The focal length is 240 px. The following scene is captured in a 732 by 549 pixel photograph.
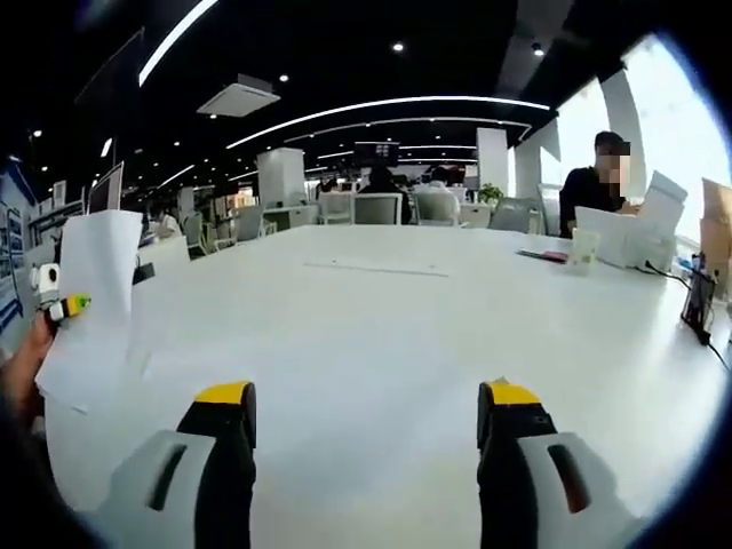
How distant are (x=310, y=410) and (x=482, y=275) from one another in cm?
35.9

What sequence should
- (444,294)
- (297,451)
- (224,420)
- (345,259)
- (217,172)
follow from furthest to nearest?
(217,172) → (345,259) → (444,294) → (297,451) → (224,420)

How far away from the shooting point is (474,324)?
0.820ft

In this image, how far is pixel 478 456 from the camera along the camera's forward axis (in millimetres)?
103

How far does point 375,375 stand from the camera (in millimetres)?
188

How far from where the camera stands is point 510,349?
19.8cm

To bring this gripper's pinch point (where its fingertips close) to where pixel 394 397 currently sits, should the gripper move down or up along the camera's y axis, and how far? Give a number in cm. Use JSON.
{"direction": "down", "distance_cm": 3.4}

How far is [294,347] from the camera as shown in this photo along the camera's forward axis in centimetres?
23.0

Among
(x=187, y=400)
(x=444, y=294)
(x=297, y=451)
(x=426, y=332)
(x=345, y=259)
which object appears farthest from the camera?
(x=345, y=259)

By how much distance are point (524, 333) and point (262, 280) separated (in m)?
0.429

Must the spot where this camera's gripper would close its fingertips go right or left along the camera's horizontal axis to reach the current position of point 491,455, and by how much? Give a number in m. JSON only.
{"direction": "right", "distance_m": 0.033}

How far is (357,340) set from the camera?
24.0 centimetres

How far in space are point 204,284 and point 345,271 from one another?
1.017ft

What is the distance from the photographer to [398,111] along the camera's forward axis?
13.688 ft

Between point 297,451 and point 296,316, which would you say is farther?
point 296,316

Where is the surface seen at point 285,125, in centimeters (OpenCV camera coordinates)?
(-163.0, -306.2, 393.6)

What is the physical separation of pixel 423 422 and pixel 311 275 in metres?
0.352

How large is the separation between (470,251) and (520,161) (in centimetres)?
670.3

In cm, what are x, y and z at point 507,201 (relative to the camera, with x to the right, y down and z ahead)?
(96.9, -52.2, 139.7)

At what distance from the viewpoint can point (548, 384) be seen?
0.142 meters

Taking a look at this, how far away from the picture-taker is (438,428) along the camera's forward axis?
0.429 ft

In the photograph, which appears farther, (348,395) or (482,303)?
(482,303)

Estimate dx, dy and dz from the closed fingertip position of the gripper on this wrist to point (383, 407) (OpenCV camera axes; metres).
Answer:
(0.001, 0.038, 0.026)

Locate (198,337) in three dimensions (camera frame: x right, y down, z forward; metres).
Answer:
(-0.209, 0.075, 0.240)

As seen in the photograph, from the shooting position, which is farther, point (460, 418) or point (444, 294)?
point (444, 294)

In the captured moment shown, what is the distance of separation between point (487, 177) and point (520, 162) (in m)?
1.646

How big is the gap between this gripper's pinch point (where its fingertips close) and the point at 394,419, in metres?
0.045
